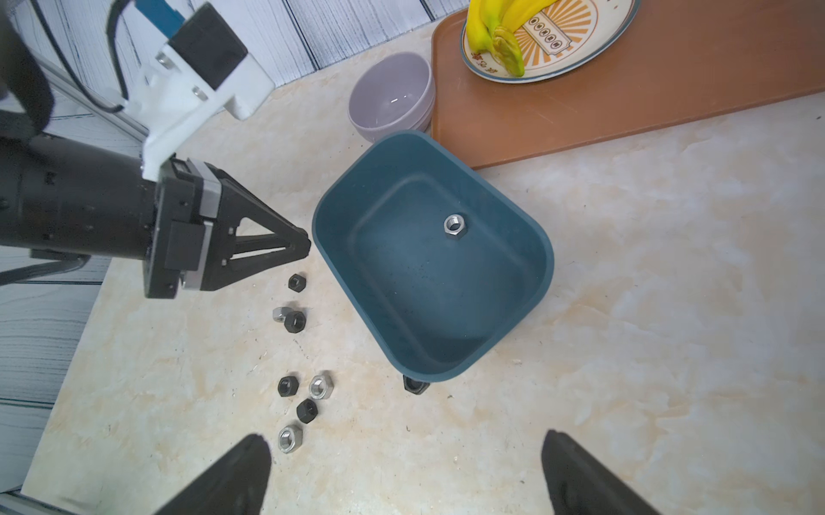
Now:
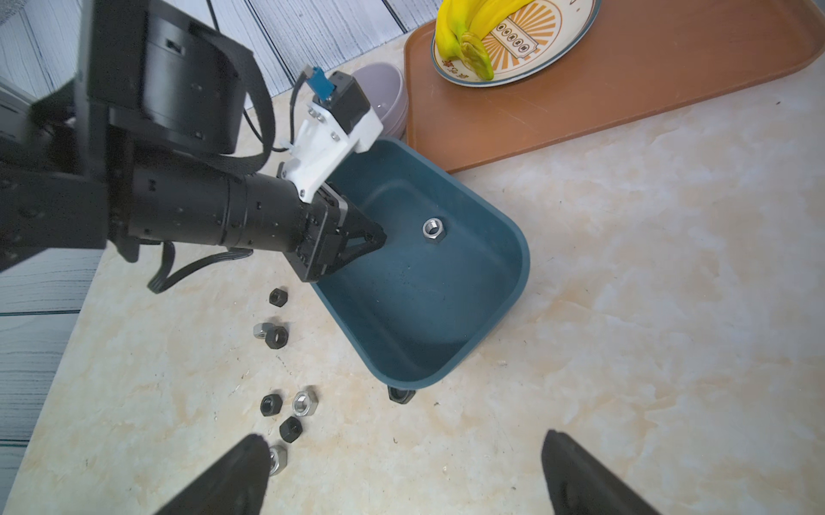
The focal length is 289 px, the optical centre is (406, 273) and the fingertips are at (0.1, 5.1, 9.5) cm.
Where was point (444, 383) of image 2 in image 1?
[459, 378]
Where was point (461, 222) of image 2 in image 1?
[483, 220]
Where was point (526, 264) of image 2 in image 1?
[550, 267]
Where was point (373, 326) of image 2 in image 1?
[391, 318]
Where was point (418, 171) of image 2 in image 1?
[441, 166]
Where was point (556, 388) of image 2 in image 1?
[569, 389]
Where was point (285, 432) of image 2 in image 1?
[302, 413]
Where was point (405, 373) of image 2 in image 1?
[421, 365]
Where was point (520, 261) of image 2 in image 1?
[544, 263]
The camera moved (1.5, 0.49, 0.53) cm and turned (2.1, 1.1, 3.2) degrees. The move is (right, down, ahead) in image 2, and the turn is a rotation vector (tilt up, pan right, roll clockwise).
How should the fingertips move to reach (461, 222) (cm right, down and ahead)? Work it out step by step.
In image 1: (483, 220)
Lens distortion: small
Corrected for the turn = (483, 220) rotated by (-2.1, -1.1, -3.2) degrees = (474, 227)
Disparity in x = 474 − 461 = 13 px
Pixels from centre = 474 − 406 = 68 px
Depth = (focal length × move right − pixels from centre × move ahead) ÷ disparity = (289 × 1.5 − 68 × 0.53) ÷ 13 = (433.5 − 36.04) ÷ 13 = 397.46 ÷ 13 = 30.6 cm
Right of the camera ≈ 5.8 cm
Down from the camera ≈ -5.1 cm
From the fingertips = (right, down, depth) − fingertips = (5.8, -5.1, 30.6) − (0.1, 5.1, 9.5) = (5.7, -10.2, 21.1) cm
Between the fingers? no
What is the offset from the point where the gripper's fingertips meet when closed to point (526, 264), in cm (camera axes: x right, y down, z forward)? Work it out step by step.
In image 1: (550, 267)
Lens distortion: small
Corrected for the turn = (550, 267) rotated by (-2.1, -1.1, -3.2) degrees = (543, 270)
Disparity in x = 543 − 526 = 17 px
Pixels from centre = 543 − 406 = 137 px
Depth = (focal length × move right − pixels from centre × move ahead) ÷ disparity = (289 × 1.5 − 137 × 0.53) ÷ 17 = (433.5 − 72.61) ÷ 17 = 360.89 ÷ 17 = 21.2 cm
Right of the camera = (x − centre x) × depth ÷ focal length = (526 − 406) × 21.2 ÷ 289 = 8.8 cm
Down from the camera = (y − centre y) × depth ÷ focal length = (264 − 273) × 21.2 ÷ 289 = -0.7 cm
From the fingertips = (right, down, depth) − fingertips = (8.8, -0.7, 21.2) − (0.1, 5.1, 9.5) = (8.7, -5.8, 11.7) cm
Between the fingers? no
